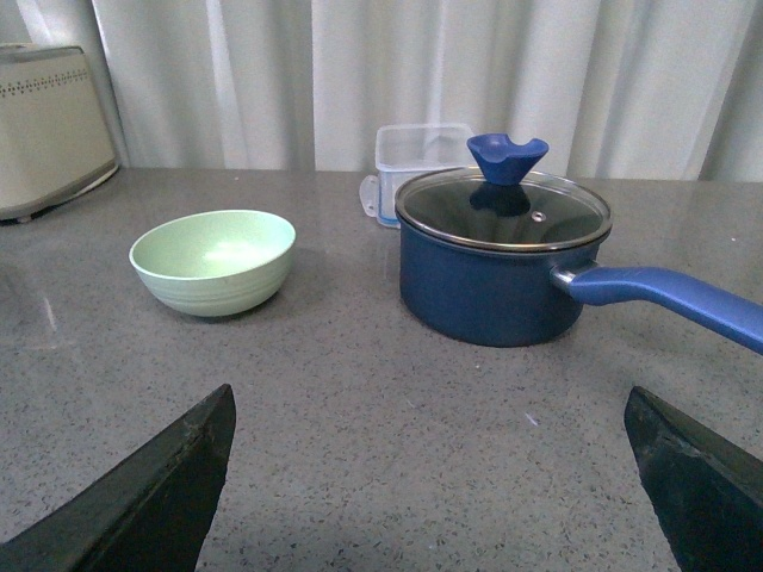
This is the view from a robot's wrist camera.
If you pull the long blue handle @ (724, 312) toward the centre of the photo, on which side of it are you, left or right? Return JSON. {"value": "left"}
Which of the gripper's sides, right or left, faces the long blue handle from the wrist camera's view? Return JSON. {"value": "right"}
